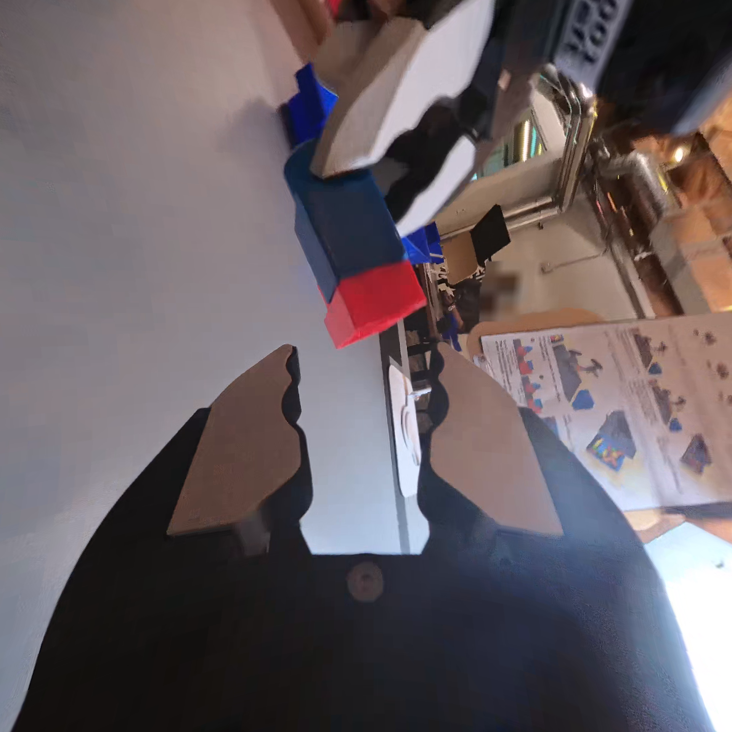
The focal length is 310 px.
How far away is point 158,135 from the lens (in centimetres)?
19.3

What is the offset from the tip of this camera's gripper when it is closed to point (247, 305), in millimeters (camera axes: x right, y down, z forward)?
(-91, -39, 94)

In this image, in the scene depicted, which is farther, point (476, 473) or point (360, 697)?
point (476, 473)

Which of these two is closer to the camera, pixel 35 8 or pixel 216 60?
pixel 35 8

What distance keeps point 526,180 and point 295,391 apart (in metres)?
5.94

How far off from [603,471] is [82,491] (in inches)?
22.81

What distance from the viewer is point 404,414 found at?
564mm

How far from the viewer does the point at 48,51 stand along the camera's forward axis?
0.14 meters

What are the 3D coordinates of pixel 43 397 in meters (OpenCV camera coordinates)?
(-0.124, 0.012, 0.118)

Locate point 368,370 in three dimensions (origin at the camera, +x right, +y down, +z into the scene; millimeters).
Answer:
(4, 7, 457)

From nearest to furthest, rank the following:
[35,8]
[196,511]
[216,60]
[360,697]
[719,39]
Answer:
[360,697] → [196,511] → [719,39] → [35,8] → [216,60]

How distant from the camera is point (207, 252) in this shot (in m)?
0.21

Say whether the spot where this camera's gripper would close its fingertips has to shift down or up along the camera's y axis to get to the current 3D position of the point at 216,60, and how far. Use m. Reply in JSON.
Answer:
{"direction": "up", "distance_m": 0.255}

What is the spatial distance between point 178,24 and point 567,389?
0.61 metres

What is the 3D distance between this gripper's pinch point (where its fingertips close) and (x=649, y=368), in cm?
57.0

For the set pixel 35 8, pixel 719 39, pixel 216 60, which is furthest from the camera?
pixel 216 60

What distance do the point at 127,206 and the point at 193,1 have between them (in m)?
0.23

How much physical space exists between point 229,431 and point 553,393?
529 mm

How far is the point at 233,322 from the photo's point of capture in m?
0.22

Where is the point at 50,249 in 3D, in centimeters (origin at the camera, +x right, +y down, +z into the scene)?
(-13.3, -4.9, 13.0)

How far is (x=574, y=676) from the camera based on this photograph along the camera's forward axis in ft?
0.13

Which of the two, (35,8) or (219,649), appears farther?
(35,8)

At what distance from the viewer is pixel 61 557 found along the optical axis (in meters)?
0.11

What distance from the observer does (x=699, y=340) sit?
49.8cm

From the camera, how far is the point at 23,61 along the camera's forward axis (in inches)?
5.30

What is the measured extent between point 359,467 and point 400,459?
0.16m

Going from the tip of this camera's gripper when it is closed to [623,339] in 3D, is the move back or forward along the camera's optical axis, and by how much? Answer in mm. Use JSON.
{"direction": "forward", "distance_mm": 360}
